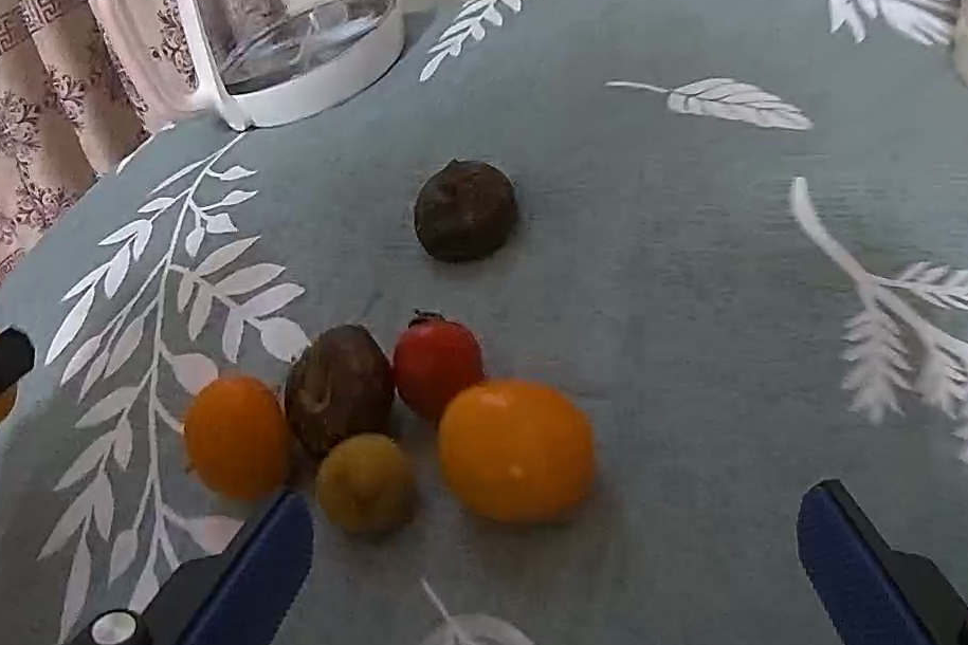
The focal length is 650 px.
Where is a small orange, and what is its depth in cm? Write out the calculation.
Pixel: (516, 449)
Edge pixels: (438, 451), (592, 451)
Size in pixels = 592 - 438 = 154 px
Real size ≈ 3.9 cm
Depth = focal length * real size / size in pixels = 650 * 3.9 / 154 = 16.5 cm
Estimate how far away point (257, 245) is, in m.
0.292
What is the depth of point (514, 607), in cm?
15.1
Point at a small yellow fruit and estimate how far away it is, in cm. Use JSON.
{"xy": [363, 487], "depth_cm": 16.4}
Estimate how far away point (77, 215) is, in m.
0.373
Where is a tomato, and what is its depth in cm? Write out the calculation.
Pixel: (434, 358)
Edge pixels: (398, 392), (469, 330)
Size in pixels = sqrt((469 - 398)^2 + (392 - 330)^2) = 94 px
Real size ≈ 2.8 cm
Depth = focal length * real size / size in pixels = 650 * 2.8 / 94 = 19.4 cm
